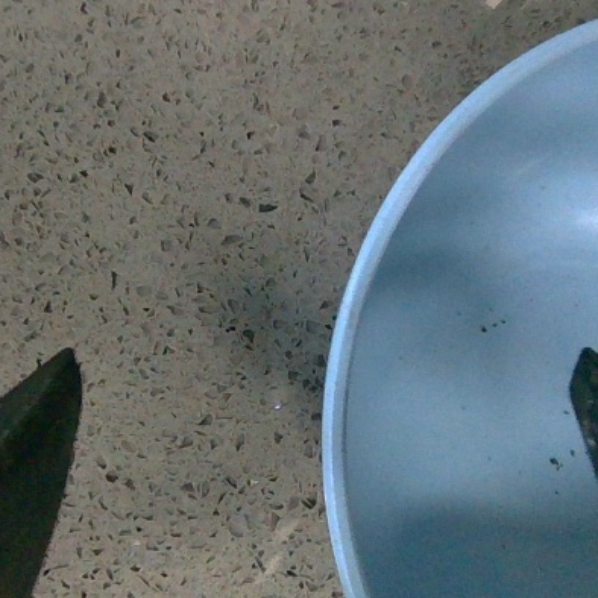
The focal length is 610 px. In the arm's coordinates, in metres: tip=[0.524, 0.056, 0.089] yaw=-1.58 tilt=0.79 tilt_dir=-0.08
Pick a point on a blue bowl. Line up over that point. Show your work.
Blue bowl: pixel (569, 217)
Going straight down, the gripper lands at: (316, 370)
Gap right in the picture: about 0.064 m
Gap up in the picture: about 0.038 m
Picture right, in the arm's axes = (cos(yaw), sin(yaw)) = (cos(-1.58), sin(-1.58)) = (-0.009, -1.000)
Picture up, in the arm's axes = (-sin(yaw), cos(yaw)) = (1.000, -0.009)
Move = gap right * picture right + gap up * picture up = 0.064 * (-0.009, -1.000) + 0.038 * (1.000, -0.009) = (0.037, -0.064) m
Target = tip + move = (0.524, 0.056) + (0.037, -0.064) = (0.561, -0.008) m
Length of the move = sqrt(0.037^2 + (-0.064)^2) = 0.074 m
Already lined up (within 0.02 m)? 0.074 >= 0.02, so no
